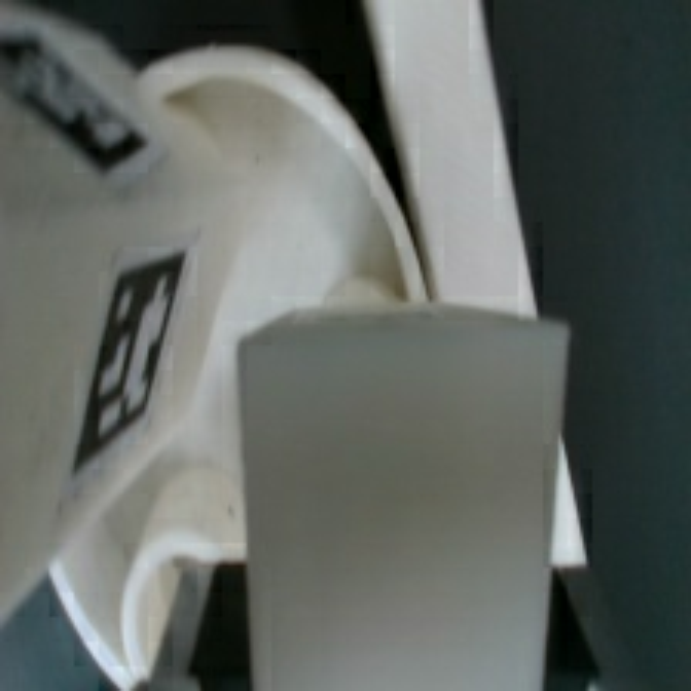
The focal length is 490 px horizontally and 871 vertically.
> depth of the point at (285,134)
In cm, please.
Approximately 12.6 cm.
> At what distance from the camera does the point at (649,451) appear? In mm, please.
That's 158 mm.
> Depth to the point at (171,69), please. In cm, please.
Looks like 10.8 cm.
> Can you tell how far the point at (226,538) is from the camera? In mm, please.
Roughly 143 mm from the viewpoint.
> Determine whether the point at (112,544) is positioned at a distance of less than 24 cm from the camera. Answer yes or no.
Yes
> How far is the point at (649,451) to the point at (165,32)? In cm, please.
Just about 16.3 cm.
